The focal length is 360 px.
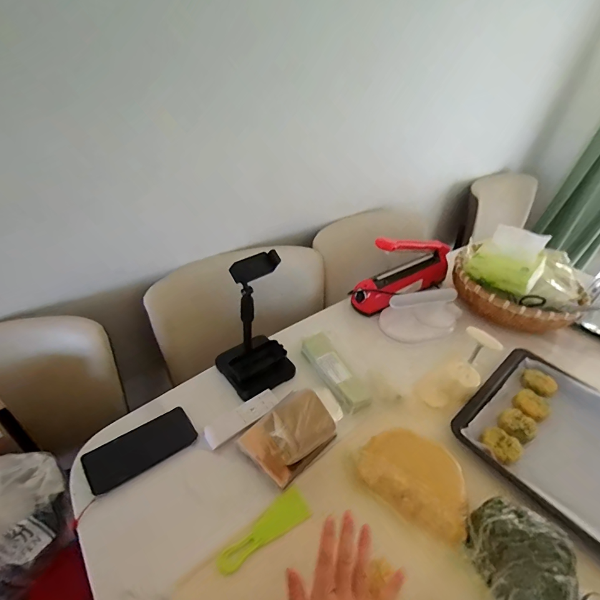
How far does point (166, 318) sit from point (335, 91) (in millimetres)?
1107

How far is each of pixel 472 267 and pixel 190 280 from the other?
2.089ft

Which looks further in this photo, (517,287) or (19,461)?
(517,287)

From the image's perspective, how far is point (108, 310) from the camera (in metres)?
0.770

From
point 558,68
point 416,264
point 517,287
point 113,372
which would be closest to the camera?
point 113,372

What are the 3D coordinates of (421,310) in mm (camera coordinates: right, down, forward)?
(293, 25, 856)

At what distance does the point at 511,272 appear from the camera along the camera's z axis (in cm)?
78.4

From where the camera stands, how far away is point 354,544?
408 mm

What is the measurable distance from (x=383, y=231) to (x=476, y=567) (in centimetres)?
78.2

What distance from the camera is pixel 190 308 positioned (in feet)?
2.340

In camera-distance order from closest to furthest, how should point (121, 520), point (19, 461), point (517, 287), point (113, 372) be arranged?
point (121, 520), point (19, 461), point (113, 372), point (517, 287)

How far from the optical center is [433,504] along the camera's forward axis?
50.7 centimetres

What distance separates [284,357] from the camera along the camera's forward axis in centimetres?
69.1

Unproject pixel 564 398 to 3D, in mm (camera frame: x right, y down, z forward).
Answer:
(509, 191, 684)

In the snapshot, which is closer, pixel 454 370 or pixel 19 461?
pixel 19 461

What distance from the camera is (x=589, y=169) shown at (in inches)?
57.93

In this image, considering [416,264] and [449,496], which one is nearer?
[449,496]

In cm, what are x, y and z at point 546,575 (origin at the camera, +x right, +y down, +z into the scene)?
(28.5, 32.0, 40.9)

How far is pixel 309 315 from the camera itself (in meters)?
0.841

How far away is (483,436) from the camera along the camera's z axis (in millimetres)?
608

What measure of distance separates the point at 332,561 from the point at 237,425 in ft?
0.845

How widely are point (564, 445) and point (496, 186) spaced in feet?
3.615

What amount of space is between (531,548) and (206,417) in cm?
51.9
